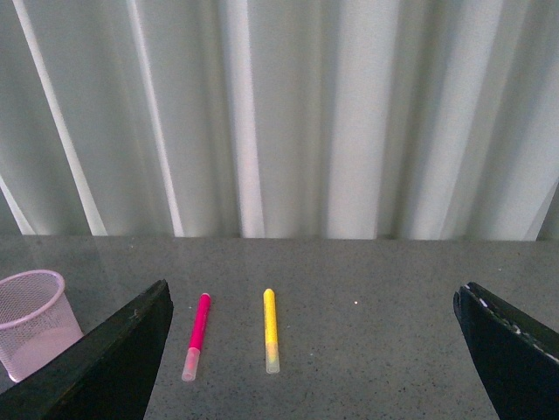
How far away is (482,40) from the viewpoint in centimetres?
47.1

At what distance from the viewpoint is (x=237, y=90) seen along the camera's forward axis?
0.523 meters

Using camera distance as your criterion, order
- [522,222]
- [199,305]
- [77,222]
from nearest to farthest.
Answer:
1. [199,305]
2. [522,222]
3. [77,222]

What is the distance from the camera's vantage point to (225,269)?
578 millimetres

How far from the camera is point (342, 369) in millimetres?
405

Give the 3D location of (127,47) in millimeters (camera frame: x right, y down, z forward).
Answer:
(-236, -256, 531)

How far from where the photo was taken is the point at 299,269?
57.2cm

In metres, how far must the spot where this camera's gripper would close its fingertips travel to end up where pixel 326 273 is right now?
0.474

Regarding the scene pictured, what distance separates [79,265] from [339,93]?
515 millimetres

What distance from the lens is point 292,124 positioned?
1.851 ft

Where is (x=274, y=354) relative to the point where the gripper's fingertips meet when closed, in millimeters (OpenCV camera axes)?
(-14, 148, 320)

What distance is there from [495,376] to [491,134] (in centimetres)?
61.4

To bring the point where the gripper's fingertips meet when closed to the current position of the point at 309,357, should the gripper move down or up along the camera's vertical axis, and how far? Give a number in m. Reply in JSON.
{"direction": "down", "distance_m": 0.151}

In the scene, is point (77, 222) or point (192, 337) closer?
point (192, 337)

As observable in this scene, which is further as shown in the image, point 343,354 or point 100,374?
point 343,354

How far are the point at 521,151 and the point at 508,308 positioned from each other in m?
0.613

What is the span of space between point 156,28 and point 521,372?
55.3 cm

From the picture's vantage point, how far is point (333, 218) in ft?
2.121

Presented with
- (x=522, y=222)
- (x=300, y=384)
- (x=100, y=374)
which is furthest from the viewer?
(x=522, y=222)

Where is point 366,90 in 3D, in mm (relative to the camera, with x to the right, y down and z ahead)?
(127, -182, 510)

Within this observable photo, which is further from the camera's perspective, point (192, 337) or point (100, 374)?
point (192, 337)

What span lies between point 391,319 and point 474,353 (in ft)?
1.336

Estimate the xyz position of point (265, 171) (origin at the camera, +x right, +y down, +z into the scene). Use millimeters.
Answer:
(-25, -72, 585)

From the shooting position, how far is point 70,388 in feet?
0.199

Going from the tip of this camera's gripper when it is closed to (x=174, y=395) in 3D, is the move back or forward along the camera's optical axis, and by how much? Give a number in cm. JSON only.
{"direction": "forward", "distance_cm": 27.9}

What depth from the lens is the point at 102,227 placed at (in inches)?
26.12

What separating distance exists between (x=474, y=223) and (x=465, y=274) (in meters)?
0.167
